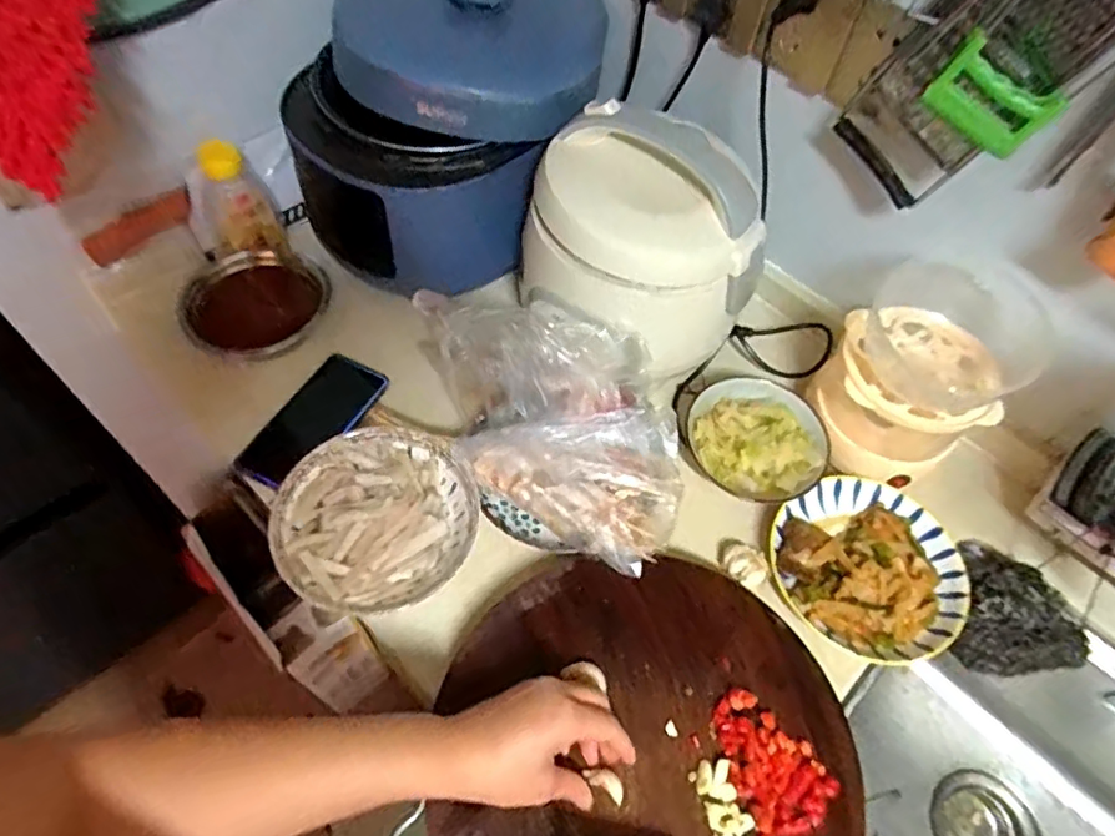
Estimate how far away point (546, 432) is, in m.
0.56
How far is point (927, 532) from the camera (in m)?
0.61
